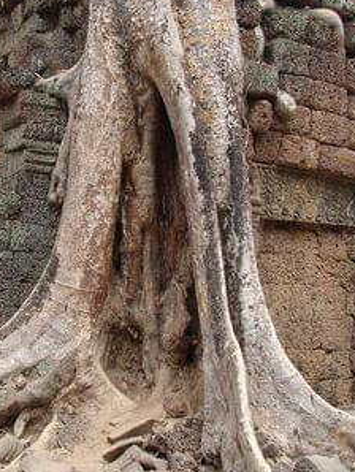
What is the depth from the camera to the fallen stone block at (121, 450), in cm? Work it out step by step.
Edges: (103, 457), (146, 436)
Physical span across the view ≈ 21.6 cm
Apparent span = √((146 - 103)² + (457 - 436)²) = 48 px
Focal length ≈ 850 px
Depth = focal length × physical span / apparent span = 850 × 21.6 / 48 = 382.5 cm
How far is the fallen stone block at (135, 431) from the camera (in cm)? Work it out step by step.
Edges: (109, 443), (157, 420)
Physical span across the view ≈ 24.2 cm
Apparent span = √((157 - 109)² + (443 - 420)²) = 53 px
Depth = focal length × physical span / apparent span = 850 × 24.2 / 53 = 388.1 cm
